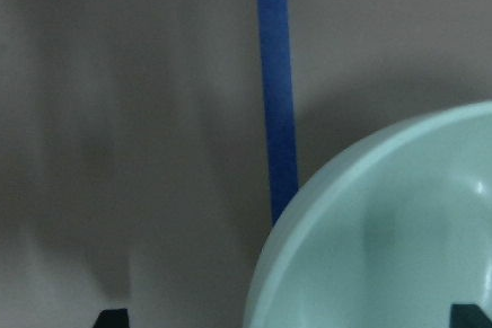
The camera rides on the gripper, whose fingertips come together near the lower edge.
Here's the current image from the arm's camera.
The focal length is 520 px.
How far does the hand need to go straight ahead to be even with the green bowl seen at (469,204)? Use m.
0.019 metres.
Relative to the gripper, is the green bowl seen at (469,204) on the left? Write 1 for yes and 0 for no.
0
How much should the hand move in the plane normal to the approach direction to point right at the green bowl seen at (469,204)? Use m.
Right: 0.063 metres and up: 0.031 metres.
